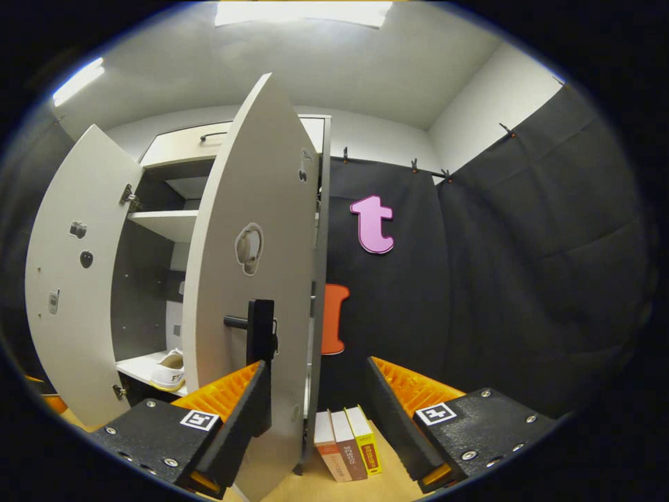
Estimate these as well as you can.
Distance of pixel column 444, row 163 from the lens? About 165.5 centimetres.
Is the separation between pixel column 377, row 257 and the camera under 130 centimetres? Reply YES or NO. YES.
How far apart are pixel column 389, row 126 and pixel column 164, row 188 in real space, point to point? About 205.9 centimetres.
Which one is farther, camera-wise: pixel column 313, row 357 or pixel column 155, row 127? Pixel column 155, row 127.
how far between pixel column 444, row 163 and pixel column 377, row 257 About 143.3 centimetres.
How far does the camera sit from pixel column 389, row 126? About 183.3 centimetres.
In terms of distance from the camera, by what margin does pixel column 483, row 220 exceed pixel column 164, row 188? About 24.2 centimetres.
